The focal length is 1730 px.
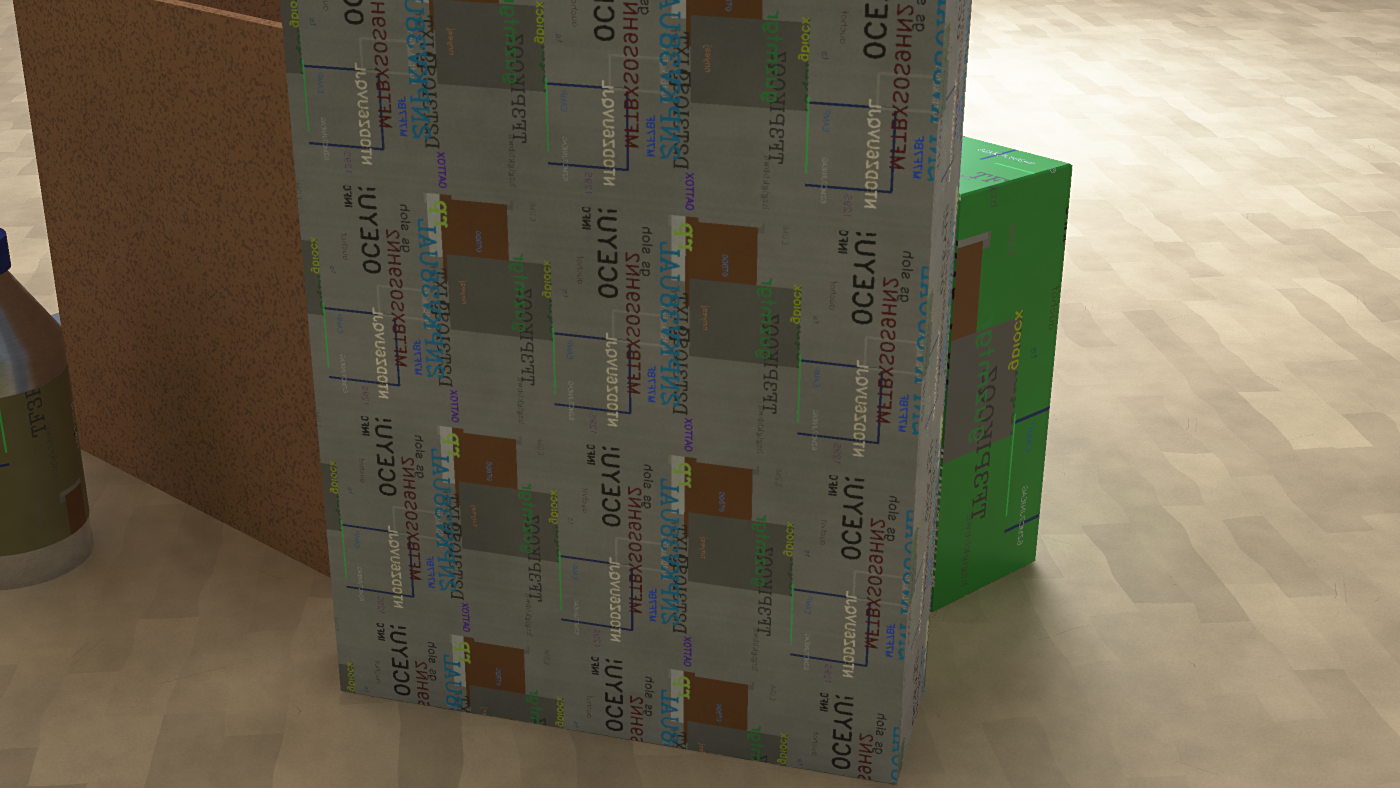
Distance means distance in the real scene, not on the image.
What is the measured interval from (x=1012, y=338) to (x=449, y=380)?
0.221m

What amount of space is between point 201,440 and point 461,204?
0.829ft

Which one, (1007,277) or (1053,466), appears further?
(1053,466)

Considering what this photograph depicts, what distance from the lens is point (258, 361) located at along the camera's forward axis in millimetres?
681

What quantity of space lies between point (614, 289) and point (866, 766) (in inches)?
7.05

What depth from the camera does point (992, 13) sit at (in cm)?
179.3

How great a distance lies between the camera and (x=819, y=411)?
1.719 ft

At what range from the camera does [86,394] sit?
783mm

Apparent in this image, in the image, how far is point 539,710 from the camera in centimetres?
59.6

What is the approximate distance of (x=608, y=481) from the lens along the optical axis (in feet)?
1.816

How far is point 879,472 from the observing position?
1.727 feet

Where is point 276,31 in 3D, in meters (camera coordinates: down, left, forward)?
(-0.128, 0.149, 0.609)

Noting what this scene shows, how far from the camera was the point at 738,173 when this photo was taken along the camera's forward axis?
0.502m

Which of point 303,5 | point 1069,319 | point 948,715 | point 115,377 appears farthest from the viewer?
point 1069,319

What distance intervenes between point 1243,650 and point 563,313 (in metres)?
0.296

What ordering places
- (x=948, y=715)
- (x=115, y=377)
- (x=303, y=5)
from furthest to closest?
(x=115, y=377) → (x=948, y=715) → (x=303, y=5)

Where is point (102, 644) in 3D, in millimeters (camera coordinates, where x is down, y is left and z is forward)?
(94, 223, 646)

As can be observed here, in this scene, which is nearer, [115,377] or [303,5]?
[303,5]

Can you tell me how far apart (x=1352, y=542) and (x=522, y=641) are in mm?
364

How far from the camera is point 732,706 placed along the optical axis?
0.574 m

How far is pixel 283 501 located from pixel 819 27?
33.2 centimetres

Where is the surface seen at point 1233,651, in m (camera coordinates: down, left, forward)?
(0.096, -0.200, 0.647)

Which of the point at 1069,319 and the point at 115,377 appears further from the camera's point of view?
the point at 1069,319
